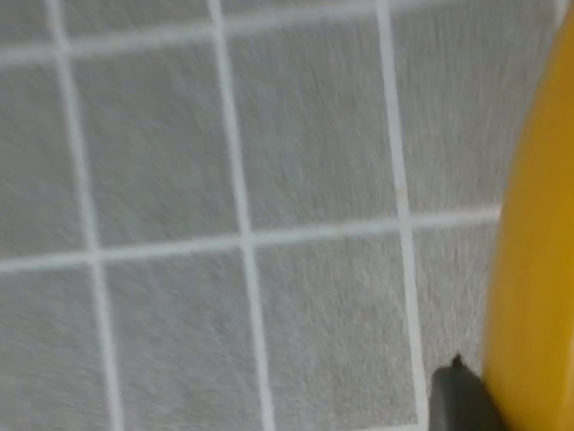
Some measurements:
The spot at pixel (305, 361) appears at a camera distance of 8.4 inches.
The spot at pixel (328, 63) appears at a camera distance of 8.3 inches.
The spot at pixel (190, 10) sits 8.5 inches from the camera.
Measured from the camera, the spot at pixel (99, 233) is 8.6 inches away.
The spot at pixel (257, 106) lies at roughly 8.4 inches from the camera.
